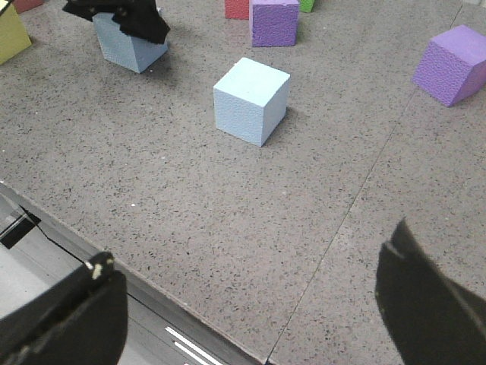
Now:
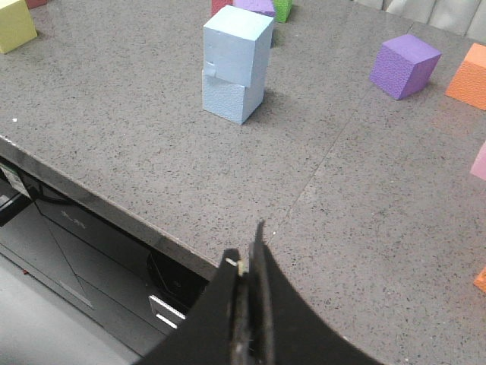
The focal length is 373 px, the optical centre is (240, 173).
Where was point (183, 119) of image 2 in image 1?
[193, 141]
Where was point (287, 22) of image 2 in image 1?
[313, 11]
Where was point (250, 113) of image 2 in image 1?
[270, 132]
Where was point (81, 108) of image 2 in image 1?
[77, 132]
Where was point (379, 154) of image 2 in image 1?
[429, 181]
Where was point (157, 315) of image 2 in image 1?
[175, 343]
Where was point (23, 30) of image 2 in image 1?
[15, 39]
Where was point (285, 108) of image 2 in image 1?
[312, 123]
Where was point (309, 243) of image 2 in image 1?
[346, 308]
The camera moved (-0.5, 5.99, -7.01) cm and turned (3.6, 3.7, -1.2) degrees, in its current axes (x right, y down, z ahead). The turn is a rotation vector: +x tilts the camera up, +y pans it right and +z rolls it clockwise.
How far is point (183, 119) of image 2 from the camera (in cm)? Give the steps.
In image 1: (193, 141)
Lens distortion: small
With the camera's turn undone = (193, 141) rotated by (-3.6, -3.7, 1.2) degrees = (169, 163)
Shift in y = 163 - 119 = 44 px
Pixels from centre = 163 - 173 = -10 px
Depth = (focal length · move down - pixels from centre · move ahead) / shift = (373 · 5.99 - (-10) · (-7.01)) / 44 = (2234.27 - 70.1) / 44 = 2164.17 / 44 = 49.2 cm
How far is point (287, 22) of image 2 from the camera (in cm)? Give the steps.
In image 1: (313, 11)
Lens distortion: small
With the camera's turn undone = (313, 11) rotated by (-3.6, -3.7, 1.2) degrees = (290, 41)
Shift in y = 41 - 22 = 19 px
Pixels from centre = 41 - 173 = -132 px
Depth = (focal length · move down - pixels from centre · move ahead) / shift = (373 · 5.99 - (-132) · (-7.01)) / 19 = (2234.27 - 925.32) / 19 = 1308.95 / 19 = 68.9 cm
